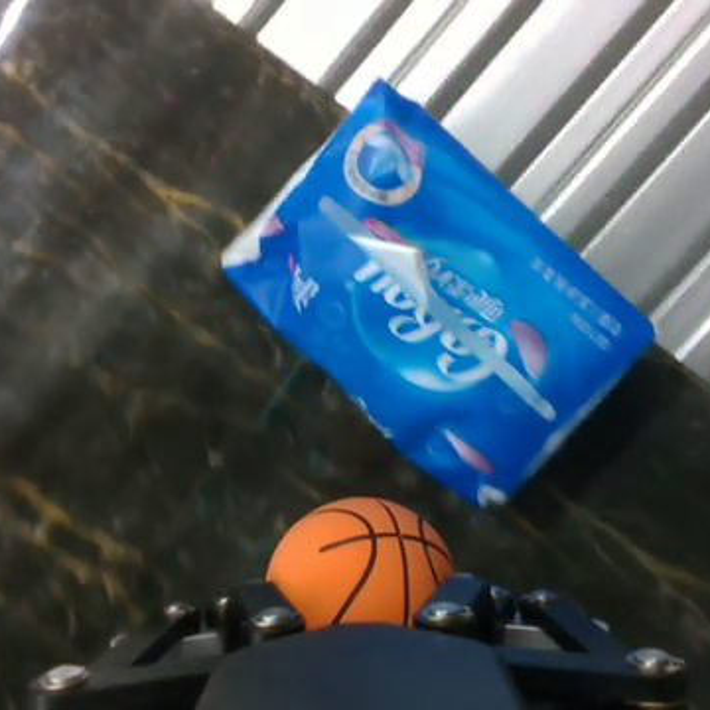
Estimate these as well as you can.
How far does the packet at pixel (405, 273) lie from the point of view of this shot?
Approximately 31.1 cm.
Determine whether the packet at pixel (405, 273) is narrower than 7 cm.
No.
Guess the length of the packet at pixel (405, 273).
Approximately 13.7 cm.
